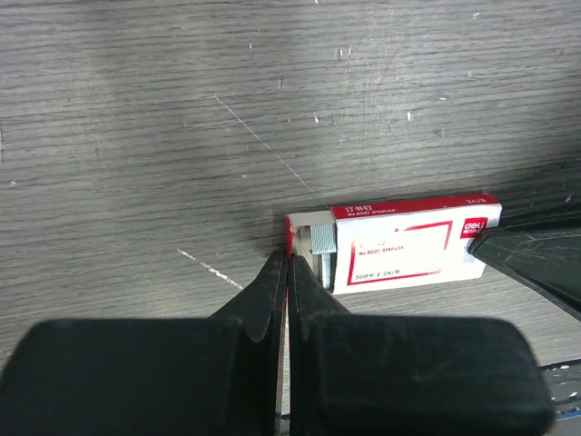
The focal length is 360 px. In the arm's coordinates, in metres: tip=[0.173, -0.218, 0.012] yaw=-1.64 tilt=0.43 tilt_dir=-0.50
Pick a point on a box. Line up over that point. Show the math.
Box: at (398, 244)
Going straight down, the gripper lands at: (284, 256)
Offset right in the picture ≈ 0.043 m
Offset up in the picture ≈ 0.010 m
Picture right, in the arm's axes = (cos(yaw), sin(yaw)) = (cos(-1.64), sin(-1.64)) = (-0.069, -0.998)
Picture up, in the arm's axes = (-sin(yaw), cos(yaw)) = (0.998, -0.069)
Move = offset right × picture right + offset up × picture up = 0.043 × (-0.069, -0.998) + 0.010 × (0.998, -0.069) = (0.007, -0.044) m
Goal = tip + move = (0.173, -0.218) + (0.007, -0.044) = (0.180, -0.262) m
Length of the move = √(0.007² + (-0.044)²) = 0.045 m
Lined up to begin with (within 0.02 m)? 0.045 ≥ 0.02, so no
